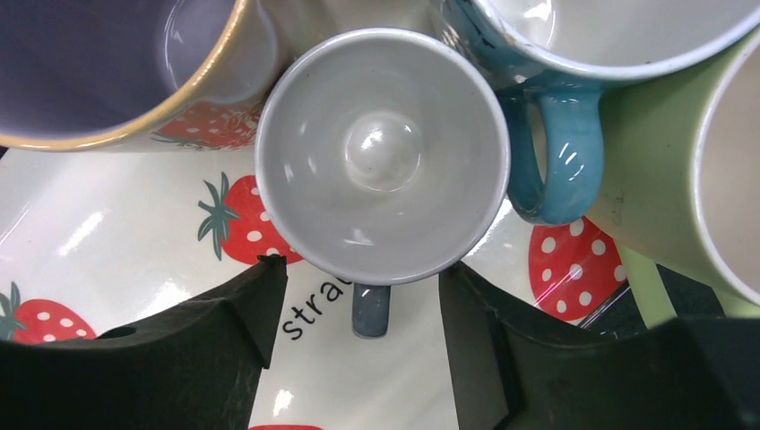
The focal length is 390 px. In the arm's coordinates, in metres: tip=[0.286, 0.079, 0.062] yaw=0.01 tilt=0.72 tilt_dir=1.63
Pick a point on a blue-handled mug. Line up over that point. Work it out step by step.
Blue-handled mug: at (531, 62)
Going straight down, the gripper lands at: (360, 264)
Error right in the picture: about 0.045 m
Error up in the picture: about 0.062 m
Picture right, in the arm's axes = (cos(yaw), sin(yaw)) = (cos(0.01), sin(0.01)) = (1.000, 0.010)
Picture up, in the arm's axes = (-sin(yaw), cos(yaw)) = (-0.010, 1.000)
Move = error right * picture right + error up * picture up = 0.045 * (1.000, 0.010) + 0.062 * (-0.010, 1.000) = (0.044, 0.062) m
Goal = tip + move = (0.286, 0.079) + (0.044, 0.062) = (0.330, 0.141) m
Distance to move = sqrt(0.044^2 + 0.062^2) = 0.076 m
Lined up already (within 0.02 m)? 0.076 >= 0.02, so no
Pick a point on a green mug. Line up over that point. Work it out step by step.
Green mug: at (677, 205)
Going straight down, the gripper lands at: (360, 264)
Error right in the picture: about 0.083 m
Error up in the picture: about 0.028 m
Picture right, in the arm's axes = (cos(yaw), sin(yaw)) = (cos(0.01), sin(0.01)) = (1.000, 0.010)
Picture up, in the arm's axes = (-sin(yaw), cos(yaw)) = (-0.010, 1.000)
Move = error right * picture right + error up * picture up = 0.083 * (1.000, 0.010) + 0.028 * (-0.010, 1.000) = (0.083, 0.029) m
Goal = tip + move = (0.286, 0.079) + (0.083, 0.029) = (0.369, 0.108) m
Distance to move = sqrt(0.083^2 + 0.029^2) = 0.088 m
Lined up already (within 0.02 m)? 0.088 >= 0.02, so no
